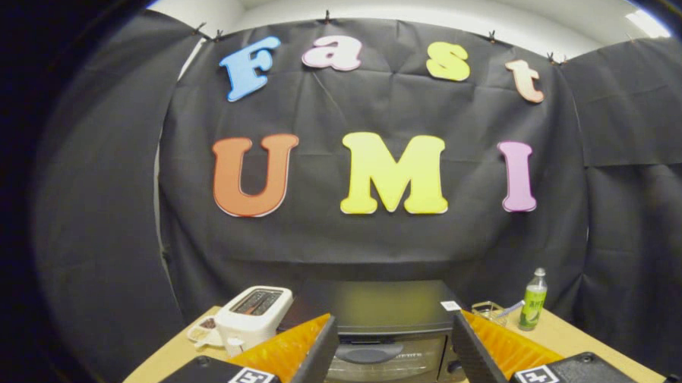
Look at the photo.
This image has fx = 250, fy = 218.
what is distance of the white pop-up toaster at (253, 315) to the camera
Use centimetres. Roughly is fine. Number only.
38
For this photo, is the small plate at (204, 332) or the point at (519, 187) closer to the camera?
small plate at (204, 332)
How much farther into the scene does the green bottle at (533, 299) lie than the black toaster oven at (384, 332)? Use centimetres. Roughly is fine. Number only.
14
Which is the more distant of the point at (386, 313) and the point at (412, 244)?
point at (412, 244)
How far back from the lens is the point at (522, 341)? Use centimetres. Roughly is fine. Number only.
7
Work out how far the point at (343, 149) is from the camera's viewpoint. Use centimetres. Roughly is fine. Number only.
79
